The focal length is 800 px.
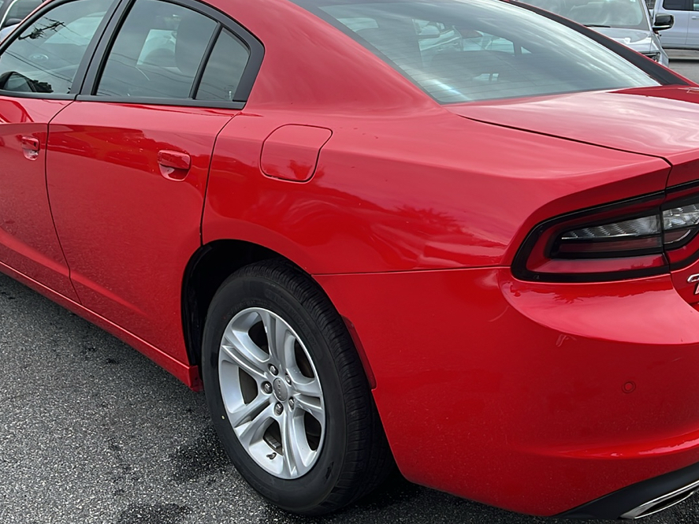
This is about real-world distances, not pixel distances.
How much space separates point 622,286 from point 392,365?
0.55 metres

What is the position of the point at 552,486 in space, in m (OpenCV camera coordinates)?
(0.45, 0.50, 1.74)

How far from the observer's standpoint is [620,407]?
5.40 ft

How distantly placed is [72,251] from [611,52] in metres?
2.15

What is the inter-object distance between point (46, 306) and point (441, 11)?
2.52m

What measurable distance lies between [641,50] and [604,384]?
8199 millimetres

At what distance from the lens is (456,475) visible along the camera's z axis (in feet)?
6.15

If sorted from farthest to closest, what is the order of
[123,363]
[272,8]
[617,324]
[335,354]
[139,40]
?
1. [123,363]
2. [139,40]
3. [272,8]
4. [335,354]
5. [617,324]

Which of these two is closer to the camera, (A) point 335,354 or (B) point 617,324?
(B) point 617,324

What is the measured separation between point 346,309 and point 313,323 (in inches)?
5.5

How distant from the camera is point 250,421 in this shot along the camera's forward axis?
243 cm

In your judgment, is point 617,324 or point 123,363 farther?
point 123,363

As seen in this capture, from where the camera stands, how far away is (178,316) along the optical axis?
101 inches

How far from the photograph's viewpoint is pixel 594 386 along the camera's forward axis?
5.33ft

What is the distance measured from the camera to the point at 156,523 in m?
2.34

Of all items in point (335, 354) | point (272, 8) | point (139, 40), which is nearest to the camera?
point (335, 354)

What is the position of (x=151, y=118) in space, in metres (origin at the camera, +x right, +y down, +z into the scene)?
(-0.62, -0.45, 2.55)

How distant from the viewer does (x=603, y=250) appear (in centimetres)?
166

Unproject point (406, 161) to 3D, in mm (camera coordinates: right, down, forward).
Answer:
(132, -230, 1828)

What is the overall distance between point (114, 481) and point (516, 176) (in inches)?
65.5

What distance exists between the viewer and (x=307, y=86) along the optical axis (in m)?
2.22

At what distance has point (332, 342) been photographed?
6.52ft
